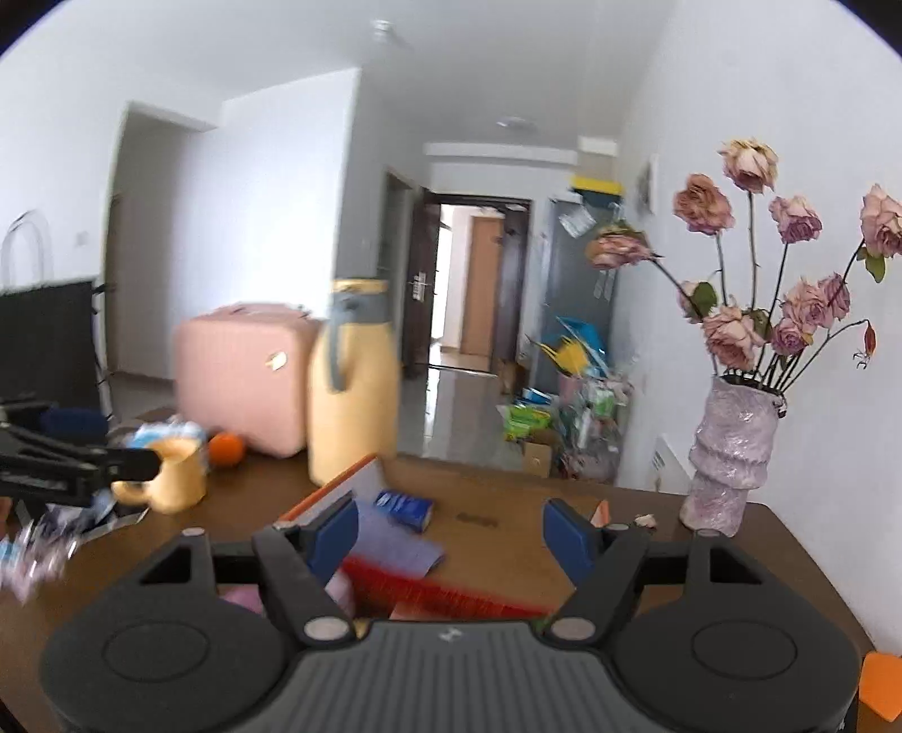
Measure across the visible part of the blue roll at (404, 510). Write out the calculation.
Actual span ≈ 7.7 cm
Edges: (374, 501), (430, 518)
Span in the image = √((430 − 374)² + (518 − 501)²) = 59 px
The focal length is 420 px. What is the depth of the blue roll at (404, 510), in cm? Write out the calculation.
Depth = focal length × actual span / span in the image = 420 × 7.7 / 59 = 54.8 cm
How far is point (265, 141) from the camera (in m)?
2.564
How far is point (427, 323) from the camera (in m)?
4.604
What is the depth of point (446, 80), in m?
2.511
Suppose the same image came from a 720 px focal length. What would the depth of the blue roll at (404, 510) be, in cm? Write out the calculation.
Depth = focal length × actual span / span in the image = 720 × 7.7 / 59 = 94.0 cm
